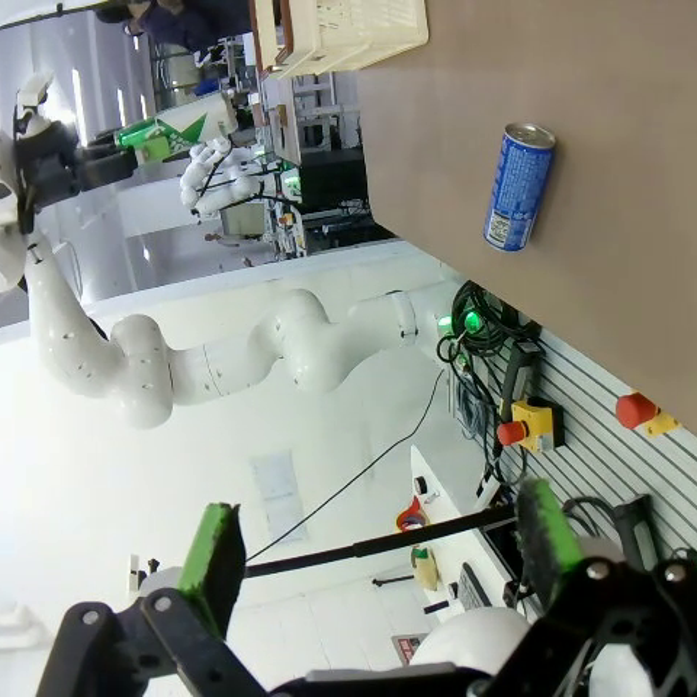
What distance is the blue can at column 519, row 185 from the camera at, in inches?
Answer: Estimated at 19 inches.
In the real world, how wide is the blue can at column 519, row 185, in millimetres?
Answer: About 52 millimetres across.
